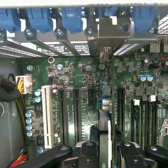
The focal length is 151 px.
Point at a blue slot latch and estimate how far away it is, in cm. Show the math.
Pixel: (40, 18)
Edges: (29, 22), (51, 17)
Size in pixels = √((51 − 29)² + (22 − 17)²) = 23 px
Physical size ≈ 1.2 cm
Depth = focal length × physical size / size in pixels = 151 × 1.2 / 23 = 7.9 cm
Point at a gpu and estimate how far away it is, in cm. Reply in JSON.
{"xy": [104, 131], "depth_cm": 13.5}
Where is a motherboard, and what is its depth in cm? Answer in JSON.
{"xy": [70, 73], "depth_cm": 20.9}
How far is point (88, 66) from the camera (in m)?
0.208
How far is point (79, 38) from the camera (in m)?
0.105
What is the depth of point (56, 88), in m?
0.204
